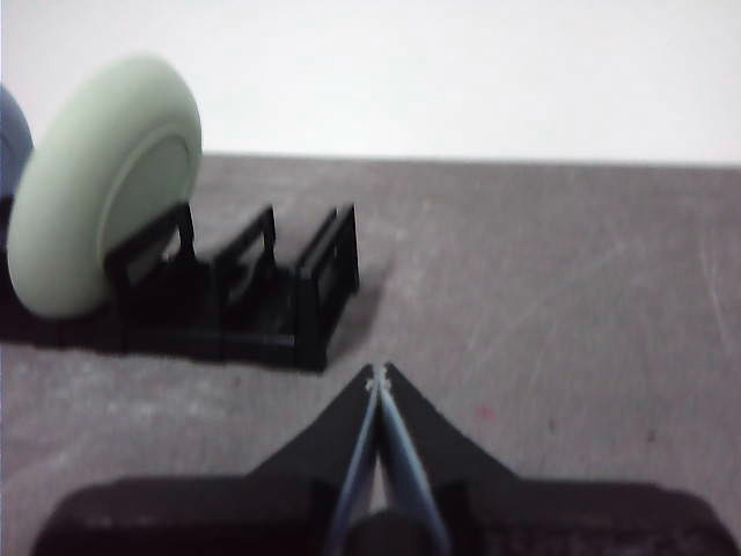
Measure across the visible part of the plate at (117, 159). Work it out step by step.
Physical size ≈ 17.2 cm
Opposite edges: (15, 290), (183, 82)
Size in pixels = √((183 − 15)² + (290 − 82)²) = 267 px
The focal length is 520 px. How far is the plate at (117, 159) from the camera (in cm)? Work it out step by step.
Distance from the camera = focal length × physical size ÷ size in pixels = 520 × 17.2 ÷ 267 = 33.5 cm
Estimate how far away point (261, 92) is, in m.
0.789
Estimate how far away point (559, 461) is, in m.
0.280
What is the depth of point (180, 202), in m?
0.426
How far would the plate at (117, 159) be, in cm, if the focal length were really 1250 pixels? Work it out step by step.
Distance from the camera = focal length × physical size ÷ size in pixels = 1250 × 17.2 ÷ 267 = 80.5 cm
